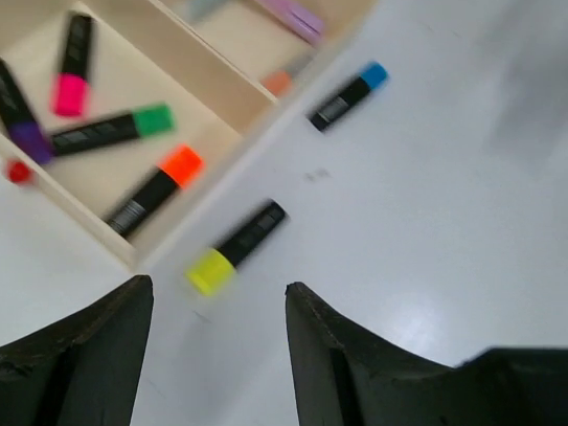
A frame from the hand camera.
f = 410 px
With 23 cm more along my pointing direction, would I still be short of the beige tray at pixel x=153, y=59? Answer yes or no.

Yes.

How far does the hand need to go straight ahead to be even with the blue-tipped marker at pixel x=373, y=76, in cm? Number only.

32.6

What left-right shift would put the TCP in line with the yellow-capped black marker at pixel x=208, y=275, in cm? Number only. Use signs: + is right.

-1.5

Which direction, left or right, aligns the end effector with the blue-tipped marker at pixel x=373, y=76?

right

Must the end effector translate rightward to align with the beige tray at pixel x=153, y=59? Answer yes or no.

No.

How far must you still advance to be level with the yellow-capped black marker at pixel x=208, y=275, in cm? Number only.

10.8

